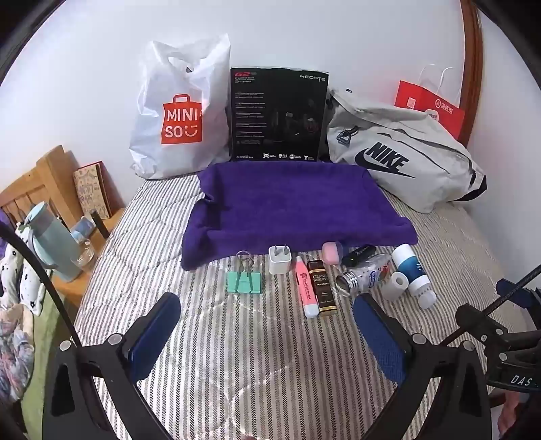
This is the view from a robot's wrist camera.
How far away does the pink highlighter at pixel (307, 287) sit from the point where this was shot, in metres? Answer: 0.246 metres
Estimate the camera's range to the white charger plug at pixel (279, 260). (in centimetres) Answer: 25.7 centimetres
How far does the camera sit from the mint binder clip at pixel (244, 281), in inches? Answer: 9.8 inches
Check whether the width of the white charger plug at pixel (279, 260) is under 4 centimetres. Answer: Yes
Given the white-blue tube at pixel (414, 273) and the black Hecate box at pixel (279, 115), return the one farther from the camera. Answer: The black Hecate box
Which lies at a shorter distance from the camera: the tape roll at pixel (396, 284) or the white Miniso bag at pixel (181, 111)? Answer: The tape roll
